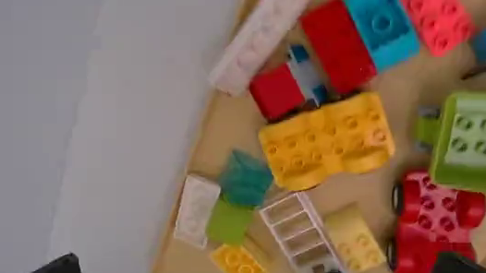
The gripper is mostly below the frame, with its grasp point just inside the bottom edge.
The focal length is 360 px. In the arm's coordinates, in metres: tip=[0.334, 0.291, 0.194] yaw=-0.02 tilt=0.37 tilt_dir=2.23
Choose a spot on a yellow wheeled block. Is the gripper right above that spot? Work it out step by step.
Yellow wheeled block: at (328, 141)
Going straight down, the gripper lands at: (317, 145)
Offset right in the picture ≈ 0.009 m
Offset up in the picture ≈ 0.004 m
Picture right, in the arm's axes = (cos(yaw), sin(yaw)) = (cos(-0.02), sin(-0.02)) = (1.000, -0.020)
Picture up, in the arm's axes = (-sin(yaw), cos(yaw)) = (0.020, 1.000)
Move = offset right · picture right + offset up · picture up = 0.009 · (1.000, -0.020) + 0.004 · (0.020, 1.000) = (0.009, 0.004) m
Target = tip + move = (0.334, 0.291) + (0.009, 0.004) = (0.343, 0.295) m
Distance to move = √(0.009² + 0.004²) = 0.010 m
Lined up (within 0.02 m)? 0.010 < 0.02, so yes
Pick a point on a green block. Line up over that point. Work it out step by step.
Green block: at (229, 222)
Going straight down, the gripper lands at: (317, 145)
Offset right in the picture ≈ -0.074 m
Offset up in the picture ≈ -0.071 m
Picture right, in the arm's axes = (cos(yaw), sin(yaw)) = (cos(-0.02), sin(-0.02)) = (1.000, -0.020)
Picture up, in the arm's axes = (-sin(yaw), cos(yaw)) = (0.020, 1.000)
Move = offset right · picture right + offset up · picture up = -0.074 · (1.000, -0.020) + (-0.071) · (0.020, 1.000) = (-0.075, -0.070) m
Target = tip + move = (0.334, 0.291) + (-0.075, -0.070) = (0.259, 0.221) m
Distance to move = √((-0.075)² + (-0.070)²) = 0.103 m
Already lined up (within 0.02 m)? 0.103 ≥ 0.02, so no
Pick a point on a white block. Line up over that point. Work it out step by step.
White block: at (261, 31)
Going straight down, the gripper lands at: (317, 145)
Offset right in the picture ≈ -0.044 m
Offset up in the picture ≈ 0.086 m
Picture right, in the arm's axes = (cos(yaw), sin(yaw)) = (cos(-0.02), sin(-0.02)) = (1.000, -0.020)
Picture up, in the arm's axes = (-sin(yaw), cos(yaw)) = (0.020, 1.000)
Move = offset right · picture right + offset up · picture up = -0.044 · (1.000, -0.020) + 0.086 · (0.020, 1.000) = (-0.042, 0.087) m
Target = tip + move = (0.334, 0.291) + (-0.042, 0.087) = (0.292, 0.378) m
Distance to move = √((-0.042)² + 0.087²) = 0.097 m
Already lined up (within 0.02 m)? 0.097 ≥ 0.02, so no
